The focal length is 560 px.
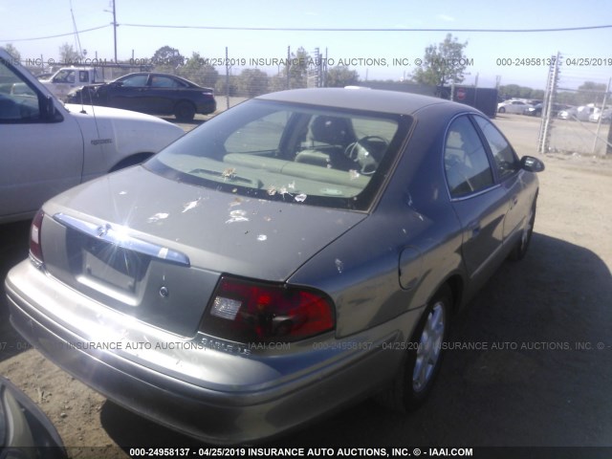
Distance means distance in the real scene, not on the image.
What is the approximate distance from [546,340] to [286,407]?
2.55 meters

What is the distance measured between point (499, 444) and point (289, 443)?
1.06 m

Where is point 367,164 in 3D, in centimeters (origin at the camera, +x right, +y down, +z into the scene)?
(33, -34, 301)

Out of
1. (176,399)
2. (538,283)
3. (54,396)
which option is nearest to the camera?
(176,399)

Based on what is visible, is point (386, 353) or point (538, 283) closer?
point (386, 353)

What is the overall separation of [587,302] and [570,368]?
1.25m

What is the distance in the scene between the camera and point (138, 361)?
2.20 meters

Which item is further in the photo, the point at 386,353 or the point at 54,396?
the point at 54,396

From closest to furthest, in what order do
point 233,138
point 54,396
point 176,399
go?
1. point 176,399
2. point 54,396
3. point 233,138

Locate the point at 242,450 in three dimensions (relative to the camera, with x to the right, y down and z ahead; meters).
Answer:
(-0.29, 1.02, 2.61)

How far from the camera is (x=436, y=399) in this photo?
10.5 feet

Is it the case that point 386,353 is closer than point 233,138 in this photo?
Yes

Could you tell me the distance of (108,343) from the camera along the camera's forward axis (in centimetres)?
230

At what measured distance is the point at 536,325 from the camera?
4.18 metres

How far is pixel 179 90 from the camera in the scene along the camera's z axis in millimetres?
17281

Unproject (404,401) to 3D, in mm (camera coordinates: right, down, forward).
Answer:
(497, 870, 2863)

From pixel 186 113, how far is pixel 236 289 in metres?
16.3

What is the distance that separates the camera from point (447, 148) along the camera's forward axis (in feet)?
10.8

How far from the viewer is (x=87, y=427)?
2775 mm

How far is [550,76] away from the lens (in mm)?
14328

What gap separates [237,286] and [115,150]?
11.7 feet

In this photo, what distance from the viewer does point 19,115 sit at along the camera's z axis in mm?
4656

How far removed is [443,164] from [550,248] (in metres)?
3.54
